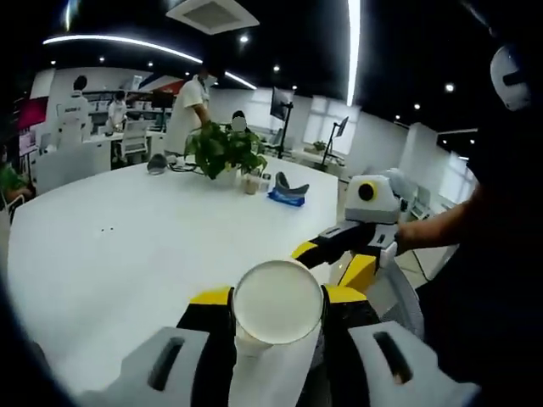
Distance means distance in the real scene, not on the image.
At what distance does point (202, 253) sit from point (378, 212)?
401 mm

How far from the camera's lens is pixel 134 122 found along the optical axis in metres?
1.96

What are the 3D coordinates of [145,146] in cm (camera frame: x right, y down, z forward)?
(-217.2, -94.9, 230.2)

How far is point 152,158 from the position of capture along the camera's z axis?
31.87 inches

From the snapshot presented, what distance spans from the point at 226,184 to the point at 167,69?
19.089 feet

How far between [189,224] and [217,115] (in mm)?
6444

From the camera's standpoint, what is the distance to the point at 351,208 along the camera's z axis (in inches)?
9.46

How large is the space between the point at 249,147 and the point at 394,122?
578.4cm

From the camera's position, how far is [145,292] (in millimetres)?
254

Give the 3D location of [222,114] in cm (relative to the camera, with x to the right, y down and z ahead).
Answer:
(-190.7, -320.9, 569.9)

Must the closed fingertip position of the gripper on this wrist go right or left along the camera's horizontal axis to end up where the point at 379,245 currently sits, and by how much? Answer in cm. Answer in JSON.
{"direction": "right", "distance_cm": 11.4}

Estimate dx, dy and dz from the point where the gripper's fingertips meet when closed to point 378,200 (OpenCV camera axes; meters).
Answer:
(0.138, -0.054, 0.084)

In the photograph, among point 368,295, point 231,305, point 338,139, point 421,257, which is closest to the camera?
point 231,305

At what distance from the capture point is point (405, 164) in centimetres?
411.7

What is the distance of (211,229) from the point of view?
522mm

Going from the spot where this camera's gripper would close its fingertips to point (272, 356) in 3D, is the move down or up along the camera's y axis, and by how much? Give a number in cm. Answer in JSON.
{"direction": "down", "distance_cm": 20.9}

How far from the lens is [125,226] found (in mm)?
396

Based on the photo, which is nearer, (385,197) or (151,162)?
(385,197)

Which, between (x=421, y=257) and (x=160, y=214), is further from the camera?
(x=421, y=257)

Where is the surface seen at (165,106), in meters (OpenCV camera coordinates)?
(-2.437, -2.147, 3.001)

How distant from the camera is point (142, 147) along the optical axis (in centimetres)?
226.6

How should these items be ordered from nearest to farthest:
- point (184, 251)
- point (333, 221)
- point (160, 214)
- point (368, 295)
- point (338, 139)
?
point (368, 295) → point (184, 251) → point (160, 214) → point (333, 221) → point (338, 139)

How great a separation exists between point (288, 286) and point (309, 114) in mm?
6109

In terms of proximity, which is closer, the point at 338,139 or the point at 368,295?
the point at 368,295

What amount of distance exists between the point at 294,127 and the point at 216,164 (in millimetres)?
5420

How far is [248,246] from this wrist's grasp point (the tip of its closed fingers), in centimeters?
38.4

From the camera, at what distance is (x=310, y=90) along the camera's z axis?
490.5cm
